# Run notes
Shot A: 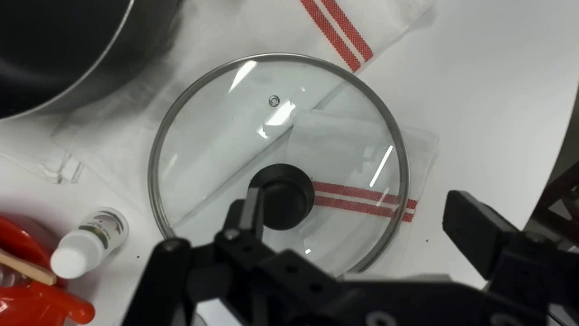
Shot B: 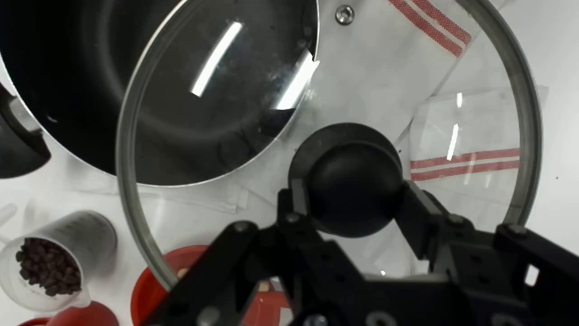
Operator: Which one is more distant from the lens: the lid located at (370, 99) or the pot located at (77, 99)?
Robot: The lid
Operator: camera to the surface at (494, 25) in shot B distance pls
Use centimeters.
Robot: 19.7 centimeters
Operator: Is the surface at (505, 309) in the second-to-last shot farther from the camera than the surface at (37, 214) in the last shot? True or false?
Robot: False
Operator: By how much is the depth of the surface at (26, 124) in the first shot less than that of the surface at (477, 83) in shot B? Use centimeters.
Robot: 5.1 centimeters
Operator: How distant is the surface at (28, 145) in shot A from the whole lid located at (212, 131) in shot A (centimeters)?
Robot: 17.2 centimeters
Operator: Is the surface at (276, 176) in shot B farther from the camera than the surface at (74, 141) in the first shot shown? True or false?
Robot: True
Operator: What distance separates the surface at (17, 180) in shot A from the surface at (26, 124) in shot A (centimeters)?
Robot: 5.8 centimeters
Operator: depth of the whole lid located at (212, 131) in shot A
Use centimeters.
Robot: 31.5 centimeters
